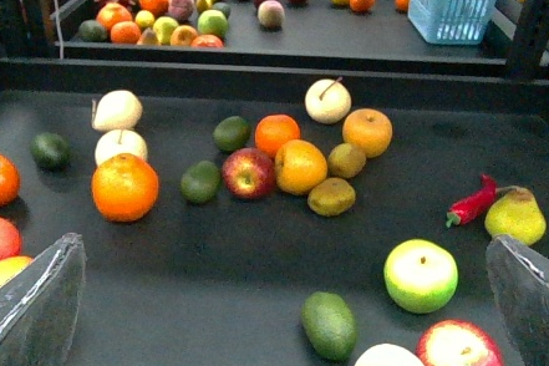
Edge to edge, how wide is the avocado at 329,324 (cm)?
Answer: 5.7 cm.
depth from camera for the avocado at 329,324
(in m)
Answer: 0.527 m.
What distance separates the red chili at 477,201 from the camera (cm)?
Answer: 74.1 cm.
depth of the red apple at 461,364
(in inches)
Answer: 18.4 in.
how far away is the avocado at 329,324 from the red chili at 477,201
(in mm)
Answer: 353 mm.
